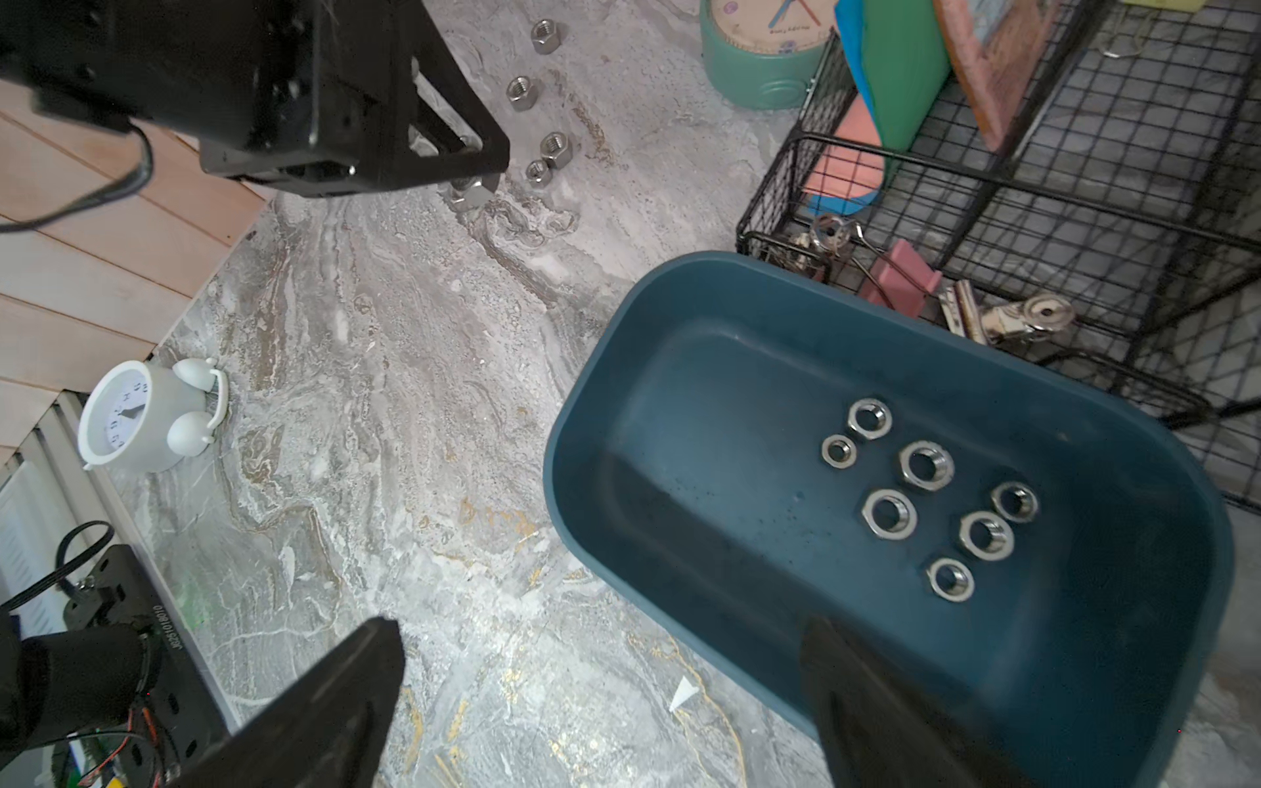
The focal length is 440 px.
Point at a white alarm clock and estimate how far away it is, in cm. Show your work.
Position in the image: (146, 422)
Endpoints: (152, 364), (152, 471)
Size in the image = 471 - 364 = 107 px
True size ~ 8.7 cm
Depth = focal length * true size / size in the image = 440 * 8.7 / 107 = 35.8 cm
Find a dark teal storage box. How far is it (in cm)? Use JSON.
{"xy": [698, 502], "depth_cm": 26.2}
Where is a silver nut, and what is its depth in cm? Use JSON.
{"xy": [523, 94], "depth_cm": 39.0}
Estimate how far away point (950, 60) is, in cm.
24.4
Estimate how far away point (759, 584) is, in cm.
24.2
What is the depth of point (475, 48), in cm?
43.2
